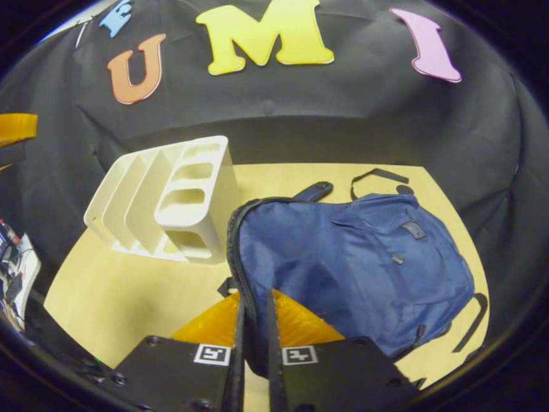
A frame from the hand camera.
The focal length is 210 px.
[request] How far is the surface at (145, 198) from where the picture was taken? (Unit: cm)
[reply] 40.9 centimetres
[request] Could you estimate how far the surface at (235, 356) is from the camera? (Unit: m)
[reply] 0.063 metres
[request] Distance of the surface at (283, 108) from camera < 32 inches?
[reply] yep
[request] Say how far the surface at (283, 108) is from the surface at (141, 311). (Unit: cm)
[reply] 70.2 centimetres
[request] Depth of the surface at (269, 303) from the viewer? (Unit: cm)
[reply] 12.0 centimetres
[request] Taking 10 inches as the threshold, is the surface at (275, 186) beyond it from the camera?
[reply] yep
